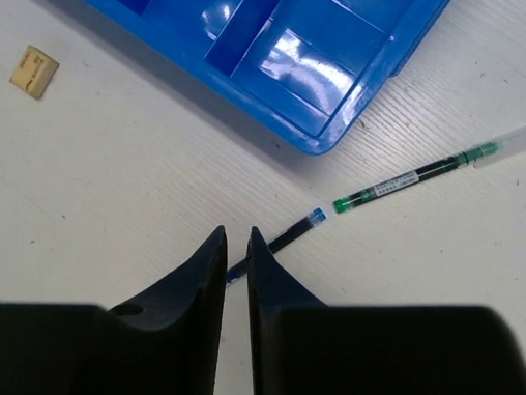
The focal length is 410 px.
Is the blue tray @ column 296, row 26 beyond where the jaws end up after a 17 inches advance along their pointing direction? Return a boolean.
False
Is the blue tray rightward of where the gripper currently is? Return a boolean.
True
